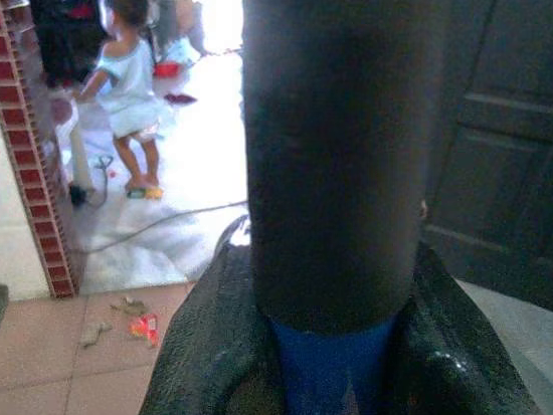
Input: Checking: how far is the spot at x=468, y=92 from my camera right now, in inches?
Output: 39 in.
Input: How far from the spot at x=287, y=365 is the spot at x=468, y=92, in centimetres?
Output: 108 cm.
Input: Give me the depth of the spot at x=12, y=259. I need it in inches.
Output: 40 in.
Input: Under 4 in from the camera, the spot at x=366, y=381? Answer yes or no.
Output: Yes.
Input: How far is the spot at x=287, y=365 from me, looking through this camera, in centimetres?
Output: 6 cm.
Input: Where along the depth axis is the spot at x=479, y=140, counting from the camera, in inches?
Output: 40 in.
